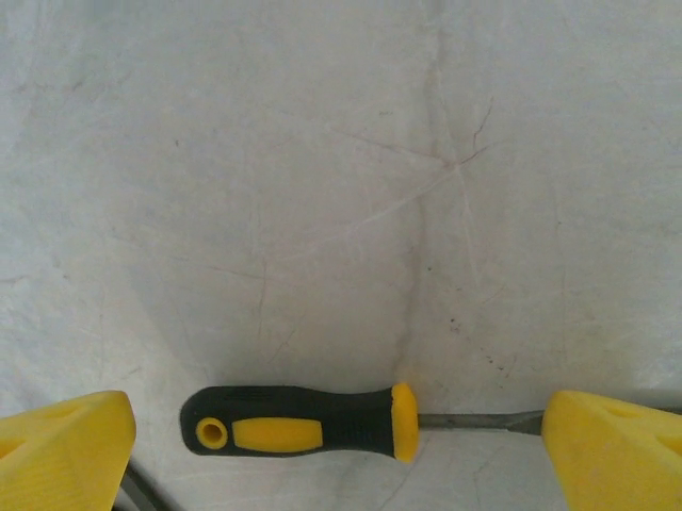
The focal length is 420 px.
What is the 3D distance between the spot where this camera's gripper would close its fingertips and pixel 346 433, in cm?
1.0

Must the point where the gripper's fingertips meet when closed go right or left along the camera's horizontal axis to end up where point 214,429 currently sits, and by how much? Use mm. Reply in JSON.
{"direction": "left", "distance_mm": 32}

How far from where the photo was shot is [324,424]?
0.099 metres

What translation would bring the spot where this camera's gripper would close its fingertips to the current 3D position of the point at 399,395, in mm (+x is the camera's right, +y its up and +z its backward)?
(14, 2, -6)

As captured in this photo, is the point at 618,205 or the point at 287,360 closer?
the point at 618,205

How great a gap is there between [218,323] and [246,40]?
7.2 centimetres

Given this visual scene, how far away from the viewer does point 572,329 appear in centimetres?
9.3

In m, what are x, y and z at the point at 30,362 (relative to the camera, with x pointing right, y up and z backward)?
(-0.099, -0.035, -0.135)

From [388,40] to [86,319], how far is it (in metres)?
0.115

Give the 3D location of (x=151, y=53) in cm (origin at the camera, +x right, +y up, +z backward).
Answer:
(-4.6, 5.1, -10.3)

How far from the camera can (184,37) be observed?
101 millimetres

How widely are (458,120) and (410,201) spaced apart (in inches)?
0.79

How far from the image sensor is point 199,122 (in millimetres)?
104

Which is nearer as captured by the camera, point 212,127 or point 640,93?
point 640,93

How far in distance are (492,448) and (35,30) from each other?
6.32 inches

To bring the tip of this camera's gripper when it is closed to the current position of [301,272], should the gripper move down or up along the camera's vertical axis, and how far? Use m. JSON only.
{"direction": "up", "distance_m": 0.031}

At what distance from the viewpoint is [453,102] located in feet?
0.294

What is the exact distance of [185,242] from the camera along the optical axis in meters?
0.112

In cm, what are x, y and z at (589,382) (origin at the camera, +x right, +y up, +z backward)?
(5.8, -2.9, -9.5)

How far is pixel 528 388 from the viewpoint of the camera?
0.098 m

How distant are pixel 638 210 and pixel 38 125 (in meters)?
0.151

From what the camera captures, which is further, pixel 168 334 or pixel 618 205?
pixel 168 334

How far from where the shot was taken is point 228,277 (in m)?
0.111

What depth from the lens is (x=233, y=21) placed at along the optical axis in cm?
9.7
